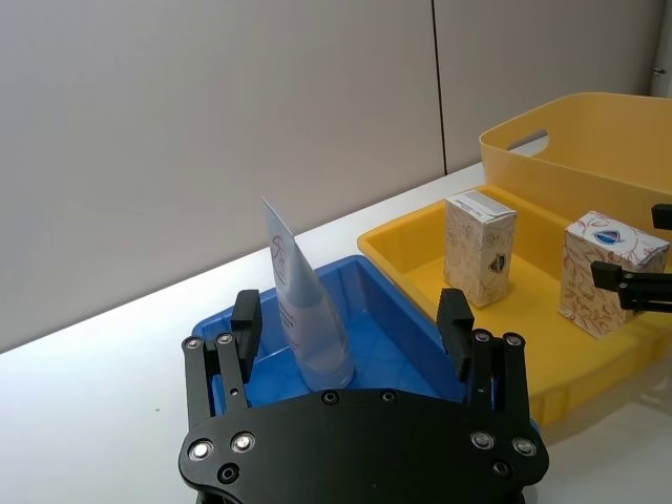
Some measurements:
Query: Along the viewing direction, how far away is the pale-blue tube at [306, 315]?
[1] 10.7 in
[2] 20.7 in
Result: 1
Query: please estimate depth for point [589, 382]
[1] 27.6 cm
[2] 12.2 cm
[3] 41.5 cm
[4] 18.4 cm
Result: 1
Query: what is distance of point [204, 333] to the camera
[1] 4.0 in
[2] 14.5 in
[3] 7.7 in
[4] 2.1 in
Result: 2
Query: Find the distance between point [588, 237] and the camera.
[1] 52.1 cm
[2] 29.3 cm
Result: 2
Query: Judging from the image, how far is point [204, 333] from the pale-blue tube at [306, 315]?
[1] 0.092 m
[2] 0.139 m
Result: 2
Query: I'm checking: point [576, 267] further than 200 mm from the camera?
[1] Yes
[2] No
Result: 1
